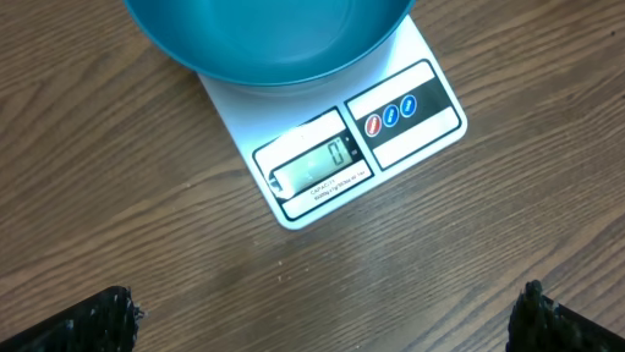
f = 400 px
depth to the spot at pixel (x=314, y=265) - 11.3 inches
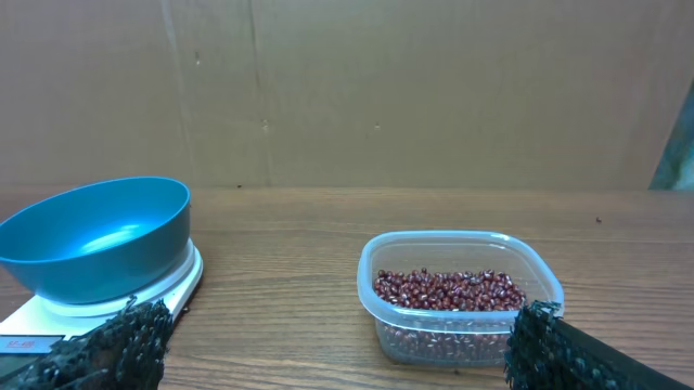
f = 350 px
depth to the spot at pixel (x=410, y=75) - 21.5 inches
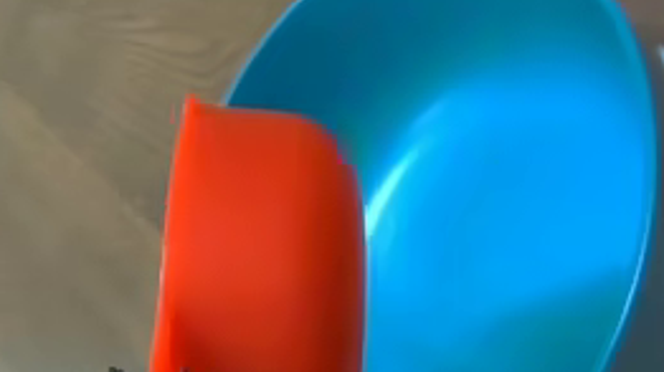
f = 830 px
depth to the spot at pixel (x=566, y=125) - 10.3 inches
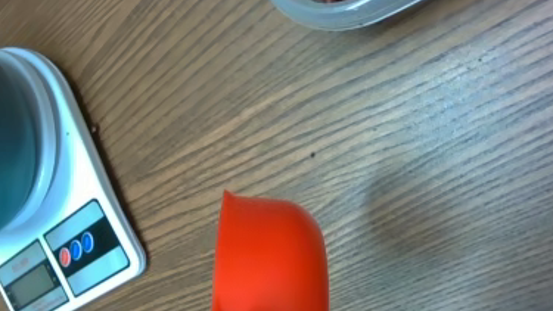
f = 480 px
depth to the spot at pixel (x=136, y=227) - 13.4 inches
